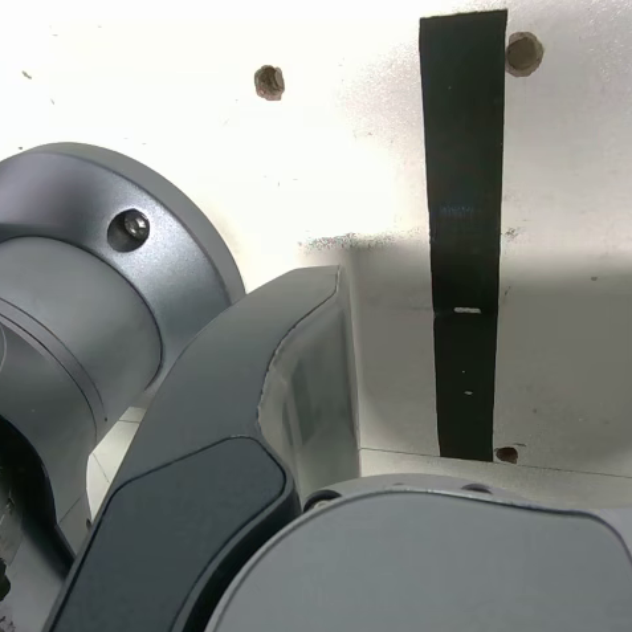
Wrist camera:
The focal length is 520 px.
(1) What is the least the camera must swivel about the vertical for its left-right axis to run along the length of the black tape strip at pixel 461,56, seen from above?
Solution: Around 80 deg.
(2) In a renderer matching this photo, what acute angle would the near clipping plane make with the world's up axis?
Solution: Around 52 deg.
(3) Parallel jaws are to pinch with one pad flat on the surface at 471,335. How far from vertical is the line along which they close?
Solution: Around 0 deg.
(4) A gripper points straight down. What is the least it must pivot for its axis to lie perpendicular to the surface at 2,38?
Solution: Around 0 deg.
